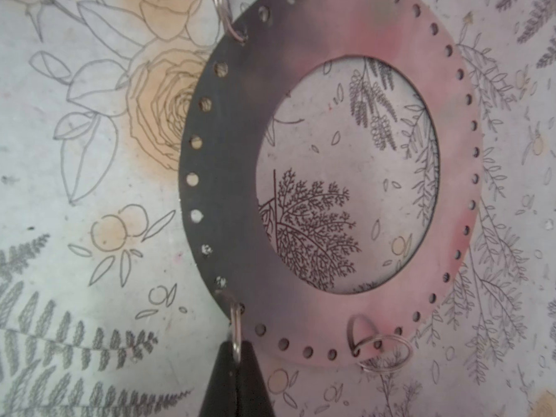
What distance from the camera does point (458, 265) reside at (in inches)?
5.78

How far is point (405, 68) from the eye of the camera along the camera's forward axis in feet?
0.399

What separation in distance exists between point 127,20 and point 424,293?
15.4 cm

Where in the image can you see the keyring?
(222, 182)

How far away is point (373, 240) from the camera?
124 mm

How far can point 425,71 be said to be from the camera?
12.6 cm

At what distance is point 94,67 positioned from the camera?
7.4 cm

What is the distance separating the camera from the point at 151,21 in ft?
0.259

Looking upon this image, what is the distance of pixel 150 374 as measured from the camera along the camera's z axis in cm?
9.0

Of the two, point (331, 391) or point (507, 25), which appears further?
point (507, 25)

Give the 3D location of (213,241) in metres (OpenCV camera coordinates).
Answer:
(-0.023, 0.010, 0.094)

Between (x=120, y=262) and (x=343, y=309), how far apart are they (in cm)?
8.8

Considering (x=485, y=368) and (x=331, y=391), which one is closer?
(x=331, y=391)

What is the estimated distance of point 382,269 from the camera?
12.8 centimetres

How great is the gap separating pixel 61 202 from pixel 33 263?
0.72 inches

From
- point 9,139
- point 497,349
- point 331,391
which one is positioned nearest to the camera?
point 9,139

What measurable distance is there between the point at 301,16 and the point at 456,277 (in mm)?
130

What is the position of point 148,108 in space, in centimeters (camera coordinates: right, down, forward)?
(-4.0, -2.9, 8.1)
